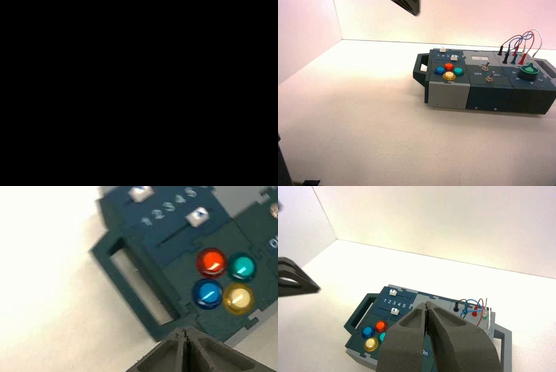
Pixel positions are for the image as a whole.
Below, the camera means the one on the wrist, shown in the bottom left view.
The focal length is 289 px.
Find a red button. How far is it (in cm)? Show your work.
Pixel: (211, 262)
Endpoints: (197, 266), (225, 258)
Span in the image = sqrt((225 - 197)**2 + (266 - 258)**2) = 29 px
Actual span ~ 3.0 cm
Depth = focal length * actual span / span in the image = 289 * 3.0 / 29 = 29.9 cm
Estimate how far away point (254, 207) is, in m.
0.324
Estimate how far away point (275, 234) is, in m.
0.322
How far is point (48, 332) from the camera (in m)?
0.366
